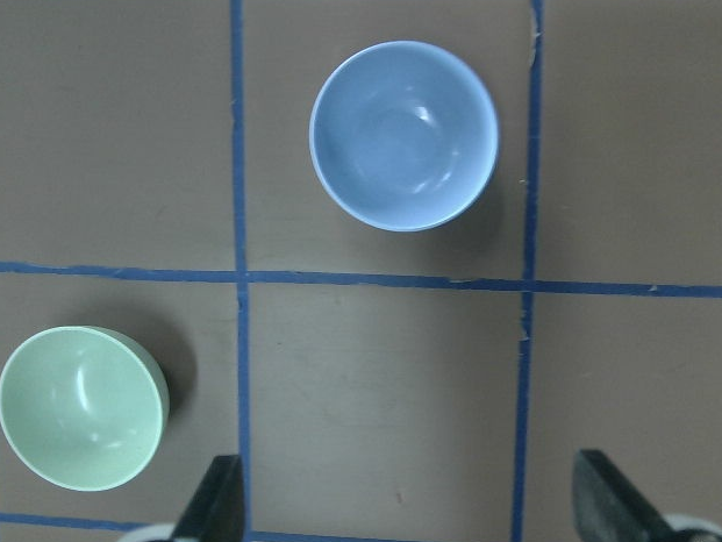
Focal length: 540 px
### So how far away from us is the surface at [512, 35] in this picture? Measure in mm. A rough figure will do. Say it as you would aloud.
Four hundred twenty-three millimetres

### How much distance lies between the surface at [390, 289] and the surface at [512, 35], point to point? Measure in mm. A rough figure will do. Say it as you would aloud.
Two hundred twenty-five millimetres

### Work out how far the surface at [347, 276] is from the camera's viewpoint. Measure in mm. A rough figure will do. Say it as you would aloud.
Four hundred fifty-six millimetres

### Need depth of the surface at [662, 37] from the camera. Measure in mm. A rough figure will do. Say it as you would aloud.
Four hundred sixteen millimetres

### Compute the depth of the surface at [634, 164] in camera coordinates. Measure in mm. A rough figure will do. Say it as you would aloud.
Four hundred twenty-nine millimetres

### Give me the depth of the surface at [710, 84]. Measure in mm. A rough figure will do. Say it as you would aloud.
Four hundred eighteen millimetres

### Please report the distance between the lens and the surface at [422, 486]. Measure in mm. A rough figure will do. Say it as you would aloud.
Four hundred seventy-five millimetres

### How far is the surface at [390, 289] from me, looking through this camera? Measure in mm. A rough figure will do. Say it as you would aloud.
Four hundred fifty-five millimetres

